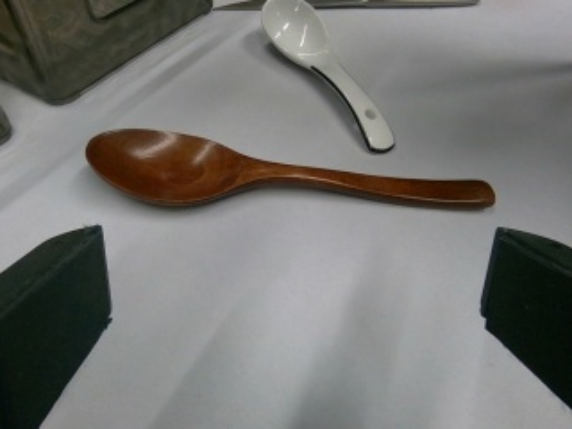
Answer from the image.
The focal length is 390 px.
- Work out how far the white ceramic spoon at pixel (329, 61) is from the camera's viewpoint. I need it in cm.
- About 23.3cm
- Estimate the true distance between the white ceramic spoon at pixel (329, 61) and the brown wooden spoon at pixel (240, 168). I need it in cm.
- About 10.6cm
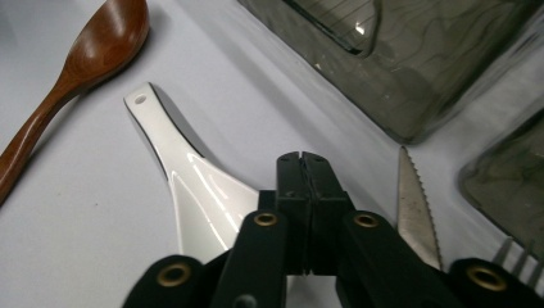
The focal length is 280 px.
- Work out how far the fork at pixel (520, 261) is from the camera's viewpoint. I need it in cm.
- About 10.0cm
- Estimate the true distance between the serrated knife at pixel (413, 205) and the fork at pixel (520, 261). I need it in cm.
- About 3.8cm
